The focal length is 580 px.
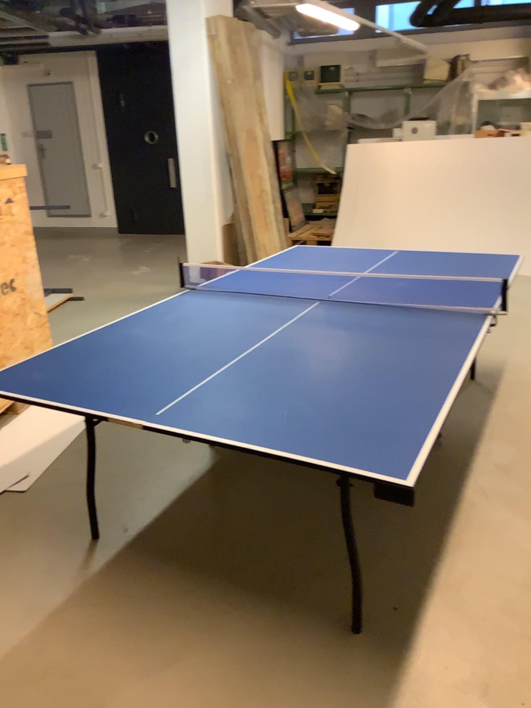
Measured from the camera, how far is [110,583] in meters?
2.10

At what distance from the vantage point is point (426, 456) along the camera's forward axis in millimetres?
2686

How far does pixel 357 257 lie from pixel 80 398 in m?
1.76

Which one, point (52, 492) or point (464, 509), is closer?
point (464, 509)

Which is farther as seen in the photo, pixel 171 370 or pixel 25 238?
pixel 25 238

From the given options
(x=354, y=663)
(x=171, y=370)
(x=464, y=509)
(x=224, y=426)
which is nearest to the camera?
(x=224, y=426)

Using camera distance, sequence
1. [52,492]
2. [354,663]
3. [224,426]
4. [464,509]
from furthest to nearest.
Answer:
[52,492] → [464,509] → [354,663] → [224,426]

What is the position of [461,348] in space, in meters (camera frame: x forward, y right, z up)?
(2.07, 0.70, -0.01)

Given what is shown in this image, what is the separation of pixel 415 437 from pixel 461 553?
949 millimetres

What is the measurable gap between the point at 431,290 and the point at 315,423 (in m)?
1.33

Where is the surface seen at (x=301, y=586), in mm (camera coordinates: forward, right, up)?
(2051, 130, -843)

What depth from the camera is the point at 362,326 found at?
236 centimetres

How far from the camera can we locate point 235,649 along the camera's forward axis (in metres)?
1.81

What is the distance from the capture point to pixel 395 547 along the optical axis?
222cm

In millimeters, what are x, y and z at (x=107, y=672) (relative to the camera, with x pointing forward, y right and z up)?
(1749, -469, -976)

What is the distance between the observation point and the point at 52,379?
6.42 feet

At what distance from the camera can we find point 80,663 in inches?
70.1

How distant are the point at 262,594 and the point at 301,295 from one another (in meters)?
1.32

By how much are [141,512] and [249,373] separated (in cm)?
95

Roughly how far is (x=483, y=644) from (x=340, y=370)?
3.11ft

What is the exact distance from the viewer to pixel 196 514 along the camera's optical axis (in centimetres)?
247

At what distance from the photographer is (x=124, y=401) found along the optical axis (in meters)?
1.76

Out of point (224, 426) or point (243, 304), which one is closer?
point (224, 426)
